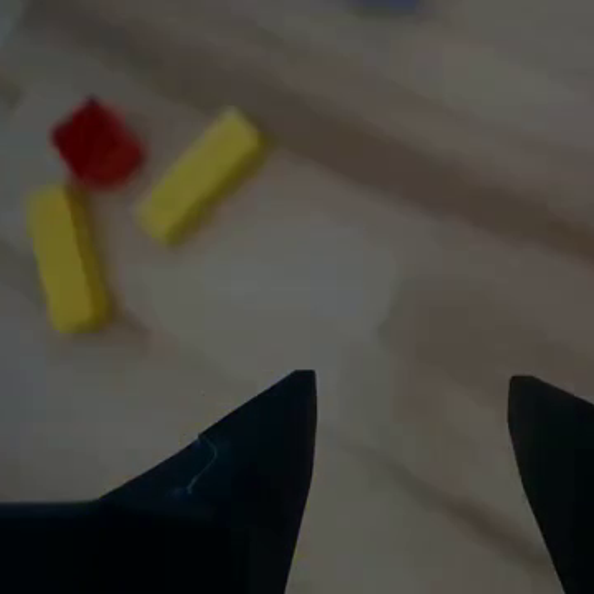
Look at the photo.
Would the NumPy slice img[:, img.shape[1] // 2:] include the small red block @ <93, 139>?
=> No
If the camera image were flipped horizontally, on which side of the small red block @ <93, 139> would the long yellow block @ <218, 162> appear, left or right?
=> Left
